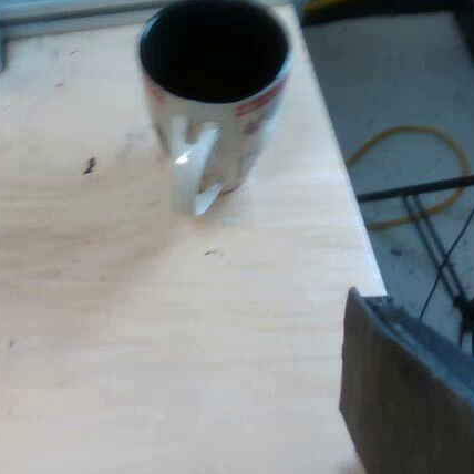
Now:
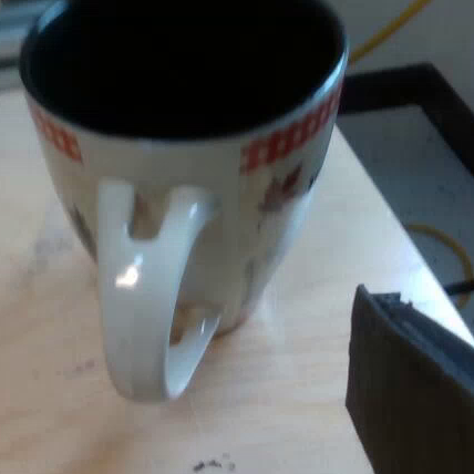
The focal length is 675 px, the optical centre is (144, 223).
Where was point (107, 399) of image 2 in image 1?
[164, 219]
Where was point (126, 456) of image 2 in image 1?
[172, 245]
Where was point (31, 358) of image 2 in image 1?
[125, 196]
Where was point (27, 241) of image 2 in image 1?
[121, 132]
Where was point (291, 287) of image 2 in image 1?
[267, 170]
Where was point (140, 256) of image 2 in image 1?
[188, 151]
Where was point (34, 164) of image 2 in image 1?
[126, 83]
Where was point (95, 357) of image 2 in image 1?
[158, 198]
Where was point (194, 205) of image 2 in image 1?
[213, 130]
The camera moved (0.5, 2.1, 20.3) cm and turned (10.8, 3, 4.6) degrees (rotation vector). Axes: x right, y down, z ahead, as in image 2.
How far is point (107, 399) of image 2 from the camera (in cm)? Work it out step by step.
Match in image 1: (164, 219)
Lens distortion: small
Without the rotation = (164, 219) rotated by (-10.8, -3, -4.6) degrees = (133, 347)
Disparity in y = 347 − 399 = -52 px
Pixels from centre = 347 − 223 = 124 px
Depth = (focal length × move down − pixels from centre × move ahead) ÷ disparity = (675 × 2.1 − 124 × 20.3) ÷ (-52) = (1417.5 − 2517.2) ÷ (-52) = -1099.7 ÷ (-52) = 21.1 cm
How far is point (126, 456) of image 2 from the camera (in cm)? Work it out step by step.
Match in image 1: (172, 245)
Lens distortion: small
Without the rotation = (172, 245) rotated by (-10.8, -3, -4.6) degrees = (144, 374)
Disparity in y = 374 − 456 = -82 px
Pixels from centre = 374 − 223 = 151 px
Depth = (focal length × move down − pixels from centre × move ahead) ÷ disparity = (675 × 2.1 − 151 × 20.3) ÷ (-82) = (1417.5 − 3065.3) ÷ (-82) = -1647.8 ÷ (-82) = 20.1 cm
